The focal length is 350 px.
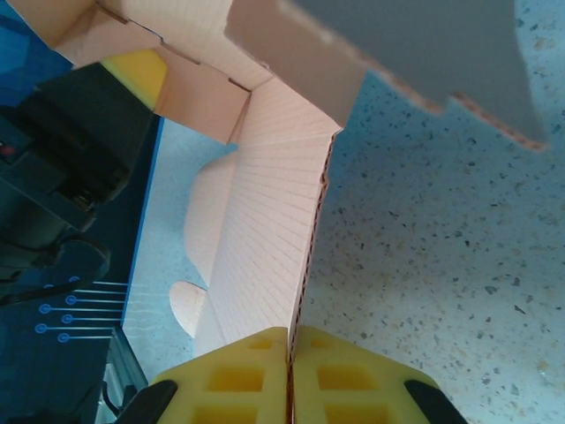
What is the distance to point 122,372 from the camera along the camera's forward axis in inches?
23.08

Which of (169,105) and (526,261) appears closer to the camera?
(526,261)

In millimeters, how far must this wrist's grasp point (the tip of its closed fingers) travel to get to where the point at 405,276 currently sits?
96

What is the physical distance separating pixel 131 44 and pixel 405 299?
0.678 feet

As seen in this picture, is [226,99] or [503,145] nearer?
[503,145]

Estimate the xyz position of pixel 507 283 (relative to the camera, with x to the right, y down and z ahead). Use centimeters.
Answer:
(8.6, 2.6, 13.2)

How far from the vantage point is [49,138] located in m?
0.180

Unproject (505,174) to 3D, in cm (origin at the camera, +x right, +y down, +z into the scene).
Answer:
(9.0, -1.7, 14.0)

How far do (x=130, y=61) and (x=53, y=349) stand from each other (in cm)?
66.4

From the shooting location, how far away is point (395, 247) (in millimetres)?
177

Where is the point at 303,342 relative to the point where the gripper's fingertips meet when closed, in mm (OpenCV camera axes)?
(3, -5, -13)

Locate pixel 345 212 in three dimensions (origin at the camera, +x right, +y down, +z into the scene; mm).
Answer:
(38, -2, 212)

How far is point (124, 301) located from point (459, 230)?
0.712 m

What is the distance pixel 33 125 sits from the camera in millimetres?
176

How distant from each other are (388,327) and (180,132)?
0.476 meters

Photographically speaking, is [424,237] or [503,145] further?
[424,237]

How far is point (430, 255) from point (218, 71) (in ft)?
0.551

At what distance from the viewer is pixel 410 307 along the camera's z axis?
16.4cm

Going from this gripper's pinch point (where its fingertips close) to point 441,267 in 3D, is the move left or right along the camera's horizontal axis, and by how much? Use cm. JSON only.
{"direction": "right", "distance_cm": 7.0}

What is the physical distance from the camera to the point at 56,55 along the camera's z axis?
2.047 feet

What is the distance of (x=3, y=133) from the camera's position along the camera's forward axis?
0.157 m

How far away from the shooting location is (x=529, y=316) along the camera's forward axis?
12.4cm

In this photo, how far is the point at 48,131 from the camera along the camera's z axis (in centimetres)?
17.9

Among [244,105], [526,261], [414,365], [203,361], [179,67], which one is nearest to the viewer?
[203,361]

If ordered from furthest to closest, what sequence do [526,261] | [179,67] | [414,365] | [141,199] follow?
[141,199] → [179,67] → [414,365] → [526,261]

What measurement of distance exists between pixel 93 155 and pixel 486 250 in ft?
0.659

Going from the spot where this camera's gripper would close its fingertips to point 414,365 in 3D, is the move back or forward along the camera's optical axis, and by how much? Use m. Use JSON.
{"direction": "forward", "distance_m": 0.064}
